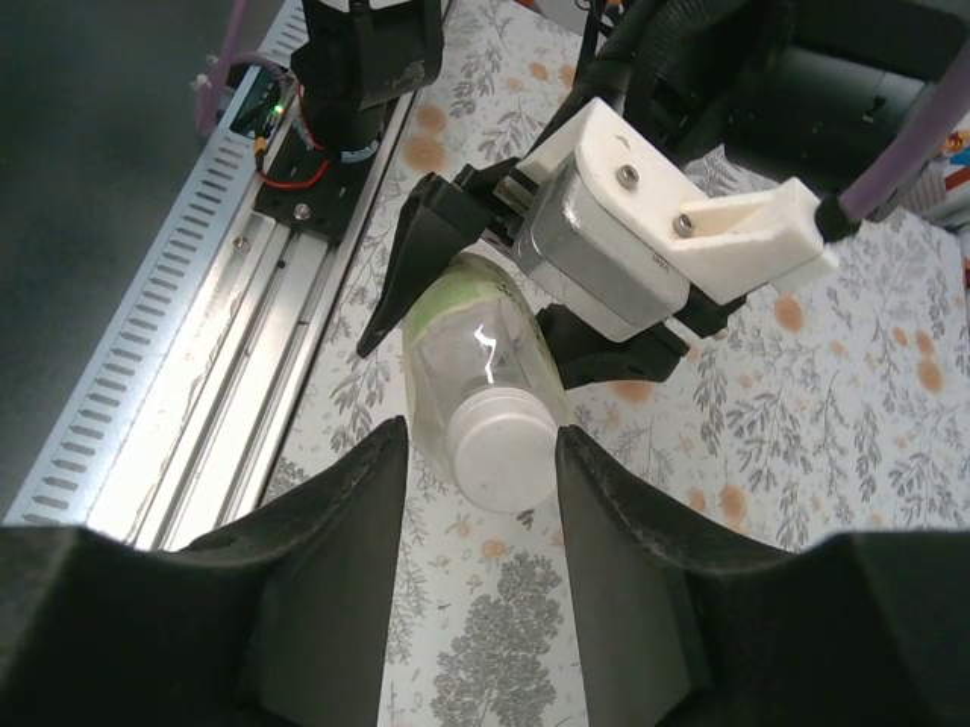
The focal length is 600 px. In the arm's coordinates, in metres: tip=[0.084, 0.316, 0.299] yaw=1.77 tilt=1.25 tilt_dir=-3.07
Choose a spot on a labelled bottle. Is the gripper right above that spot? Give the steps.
Labelled bottle: pixel (469, 343)
Where the gripper would land: (477, 439)
Gap right in the image ~ 0.005 m
Gap up in the image ~ 0.036 m
Image right, in the arm's axes = (cos(yaw), sin(yaw)) = (cos(1.77), sin(1.77)) = (-0.198, 0.980)
Image up, in the arm's axes = (-sin(yaw), cos(yaw)) = (-0.980, -0.198)
Move = gap right * image right + gap up * image up = 0.005 * (-0.198, 0.980) + 0.036 * (-0.980, -0.198) = (-0.036, -0.002) m
New position = tip + move = (0.084, 0.316) + (-0.036, -0.002) = (0.048, 0.314) m
Length of the move = sqrt((-0.036)**2 + (-0.002)**2) = 0.036 m
Lined up (within 0.02 m)? 0.036 >= 0.02, so no
